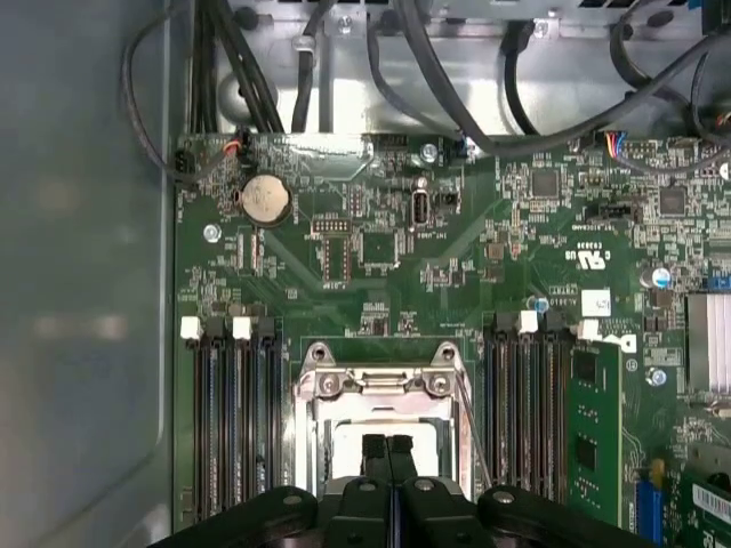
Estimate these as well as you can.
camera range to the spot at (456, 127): 8 inches.
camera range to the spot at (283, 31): 9 inches.
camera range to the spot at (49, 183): 5 inches.
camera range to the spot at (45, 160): 5 inches.
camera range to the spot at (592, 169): 8 inches.
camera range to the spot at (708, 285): 8 inches.
